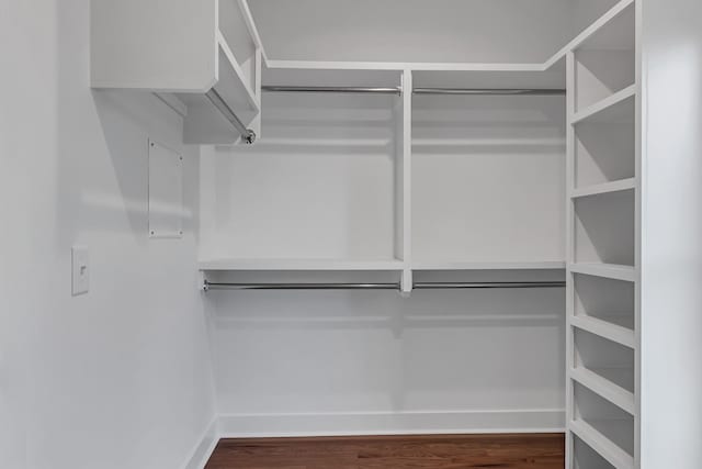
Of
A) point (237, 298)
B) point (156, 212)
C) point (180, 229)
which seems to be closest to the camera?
point (156, 212)

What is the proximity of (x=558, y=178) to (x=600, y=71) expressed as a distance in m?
0.73

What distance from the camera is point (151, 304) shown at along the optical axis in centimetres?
159

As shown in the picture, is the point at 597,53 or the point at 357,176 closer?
the point at 597,53

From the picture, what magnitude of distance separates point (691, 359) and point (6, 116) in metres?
1.81

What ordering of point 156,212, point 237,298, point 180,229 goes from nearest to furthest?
point 156,212 → point 180,229 → point 237,298

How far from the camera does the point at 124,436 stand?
4.49 feet

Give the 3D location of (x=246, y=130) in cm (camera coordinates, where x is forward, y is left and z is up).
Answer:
(188, 41, 41)

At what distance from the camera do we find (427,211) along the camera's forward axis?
98.5 inches

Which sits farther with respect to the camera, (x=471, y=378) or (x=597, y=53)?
(x=471, y=378)

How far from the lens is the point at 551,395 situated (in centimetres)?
254

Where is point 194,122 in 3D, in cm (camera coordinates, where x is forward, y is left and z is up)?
(193, 62, 45)

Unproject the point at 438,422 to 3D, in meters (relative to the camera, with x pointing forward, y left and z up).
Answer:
(2.50, -0.45, -0.97)

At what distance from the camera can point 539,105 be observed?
8.24ft

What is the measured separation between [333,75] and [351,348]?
1348 mm

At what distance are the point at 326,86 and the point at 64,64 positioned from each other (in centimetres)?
140

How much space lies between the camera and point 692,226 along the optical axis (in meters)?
1.42

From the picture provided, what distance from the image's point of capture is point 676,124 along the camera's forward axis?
1422 millimetres

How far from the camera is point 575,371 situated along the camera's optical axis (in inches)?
73.7

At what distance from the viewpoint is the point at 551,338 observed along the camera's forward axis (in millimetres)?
2539

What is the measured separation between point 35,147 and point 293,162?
1558 mm

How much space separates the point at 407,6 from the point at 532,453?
228 centimetres

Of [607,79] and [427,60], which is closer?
[607,79]
